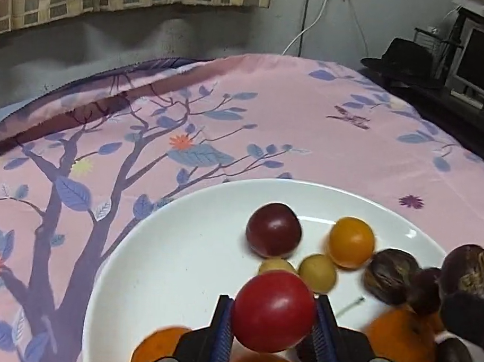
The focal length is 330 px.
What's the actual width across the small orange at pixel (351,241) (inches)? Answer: 1.3
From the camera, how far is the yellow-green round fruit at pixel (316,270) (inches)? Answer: 8.2
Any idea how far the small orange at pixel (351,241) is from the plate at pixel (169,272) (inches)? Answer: 4.9
